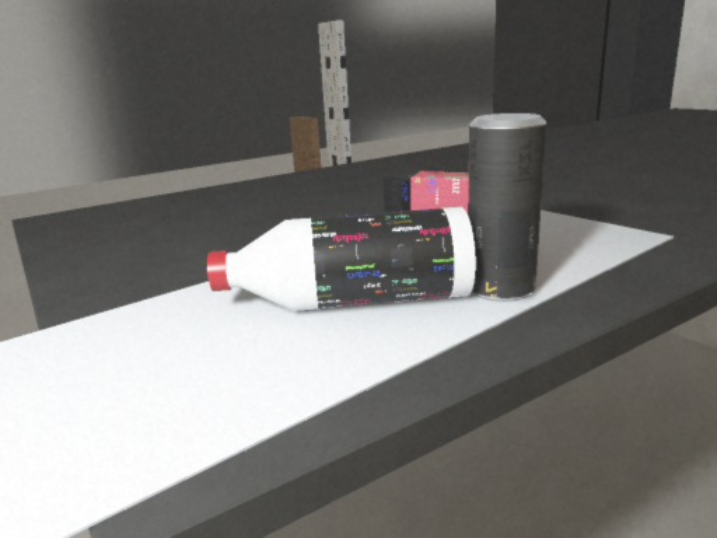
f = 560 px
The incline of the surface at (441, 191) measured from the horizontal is 90°.
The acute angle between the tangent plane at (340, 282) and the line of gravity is 6°.
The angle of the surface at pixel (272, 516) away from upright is 0°.
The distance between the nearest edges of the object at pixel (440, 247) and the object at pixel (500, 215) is 4 mm.
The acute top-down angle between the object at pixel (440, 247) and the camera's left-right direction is 5°.
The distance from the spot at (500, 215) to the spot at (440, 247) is 49 mm.
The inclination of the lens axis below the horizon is 21°.
